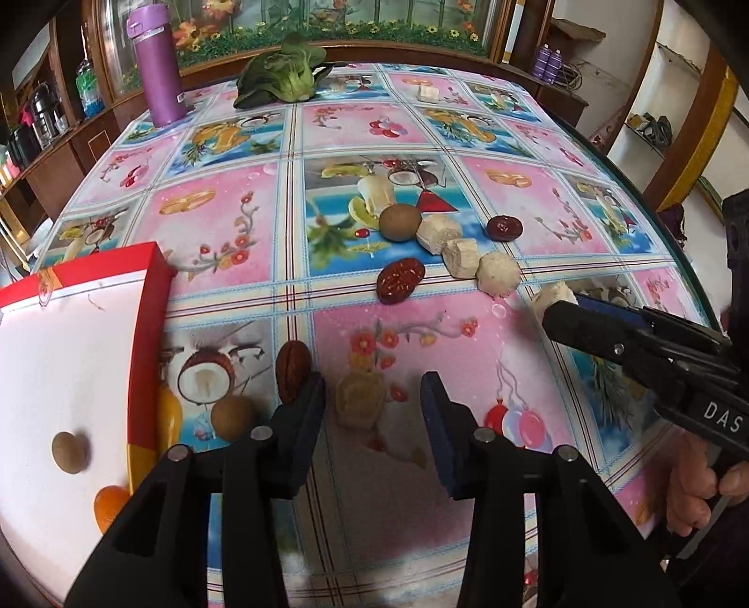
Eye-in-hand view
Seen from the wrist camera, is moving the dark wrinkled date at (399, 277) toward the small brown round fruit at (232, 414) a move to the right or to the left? Left.
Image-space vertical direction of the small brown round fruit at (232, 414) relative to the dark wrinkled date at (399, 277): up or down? Down.
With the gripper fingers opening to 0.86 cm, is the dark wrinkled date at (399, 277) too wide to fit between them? Yes.
